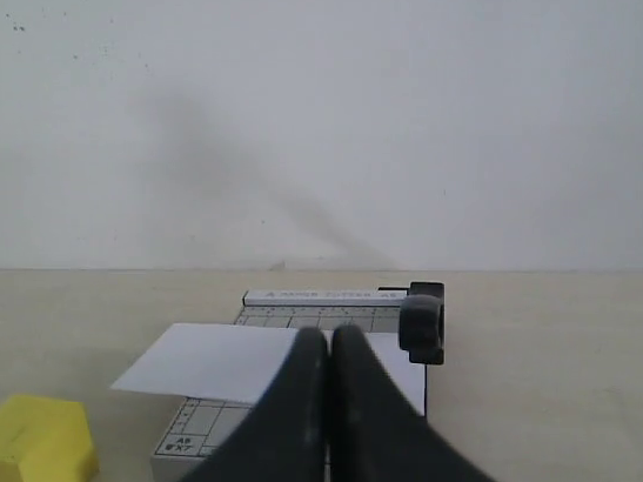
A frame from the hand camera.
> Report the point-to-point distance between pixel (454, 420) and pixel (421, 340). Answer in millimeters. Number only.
240
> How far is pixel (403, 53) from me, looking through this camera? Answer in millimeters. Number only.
605
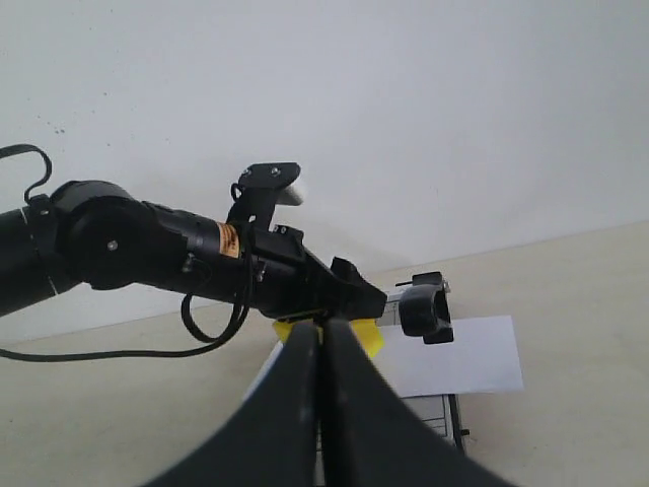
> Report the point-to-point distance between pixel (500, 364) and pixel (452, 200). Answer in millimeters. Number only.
295
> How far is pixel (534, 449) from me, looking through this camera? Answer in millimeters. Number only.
367
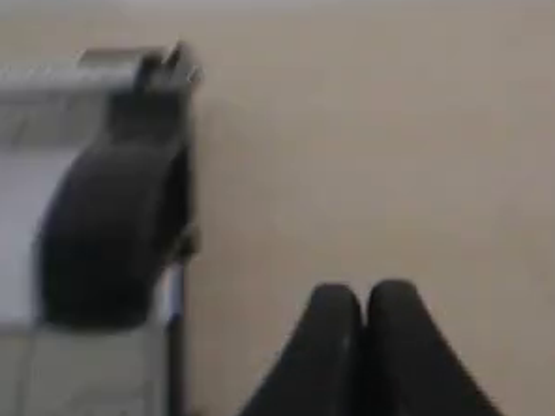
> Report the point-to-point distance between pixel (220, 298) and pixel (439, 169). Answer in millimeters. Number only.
134
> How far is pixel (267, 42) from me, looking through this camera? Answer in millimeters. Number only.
571
